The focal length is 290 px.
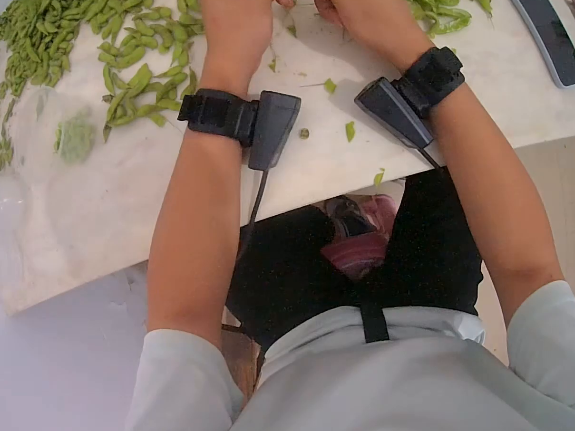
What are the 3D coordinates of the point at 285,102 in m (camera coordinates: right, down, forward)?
(-0.002, -0.095, 0.233)

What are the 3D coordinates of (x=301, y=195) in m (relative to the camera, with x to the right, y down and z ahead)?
(0.014, -0.020, 0.284)

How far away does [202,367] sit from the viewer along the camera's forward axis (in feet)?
0.687

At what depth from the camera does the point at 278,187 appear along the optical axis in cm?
28.5

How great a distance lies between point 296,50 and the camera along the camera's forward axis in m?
0.255

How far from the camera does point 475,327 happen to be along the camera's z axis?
1.158 feet

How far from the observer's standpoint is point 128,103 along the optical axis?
27.8 cm

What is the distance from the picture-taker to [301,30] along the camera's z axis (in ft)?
0.820

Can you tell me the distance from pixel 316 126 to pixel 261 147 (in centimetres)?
6.0

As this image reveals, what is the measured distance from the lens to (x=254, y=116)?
236 millimetres

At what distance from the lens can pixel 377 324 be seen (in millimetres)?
359

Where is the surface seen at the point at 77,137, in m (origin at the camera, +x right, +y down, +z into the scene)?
(-0.269, -0.112, 0.299)

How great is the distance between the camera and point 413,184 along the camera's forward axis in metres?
0.500
